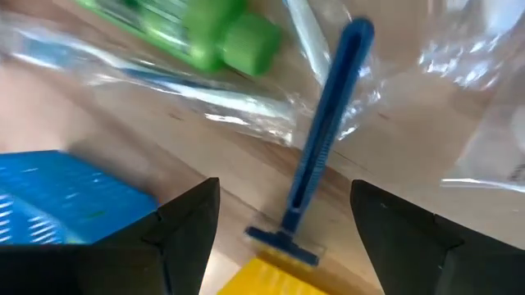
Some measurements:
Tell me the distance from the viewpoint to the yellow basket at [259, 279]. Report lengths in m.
0.143
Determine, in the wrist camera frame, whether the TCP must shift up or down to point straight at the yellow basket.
down
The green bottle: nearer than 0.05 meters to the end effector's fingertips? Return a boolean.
false
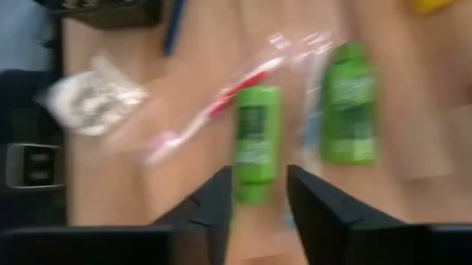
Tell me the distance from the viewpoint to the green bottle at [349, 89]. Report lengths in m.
0.178
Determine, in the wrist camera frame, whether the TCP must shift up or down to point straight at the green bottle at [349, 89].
up
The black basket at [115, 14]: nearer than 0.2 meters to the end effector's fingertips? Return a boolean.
false
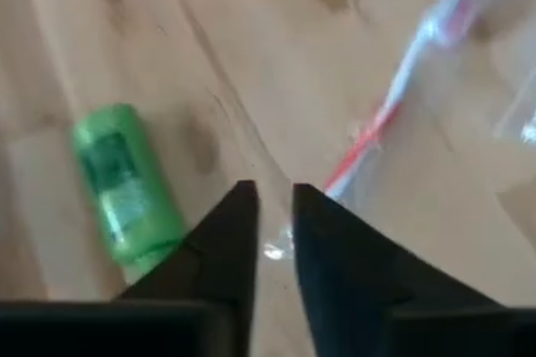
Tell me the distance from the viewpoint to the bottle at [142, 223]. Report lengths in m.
0.238
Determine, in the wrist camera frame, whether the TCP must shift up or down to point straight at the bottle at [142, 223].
down
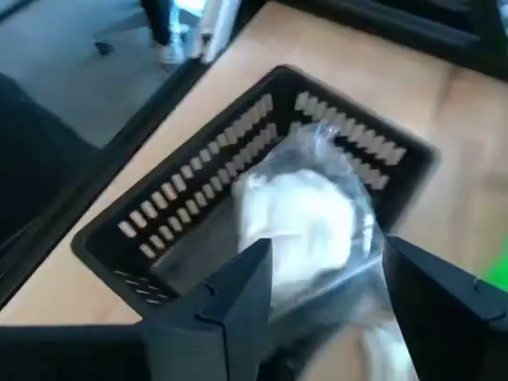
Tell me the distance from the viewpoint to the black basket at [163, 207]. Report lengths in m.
0.173
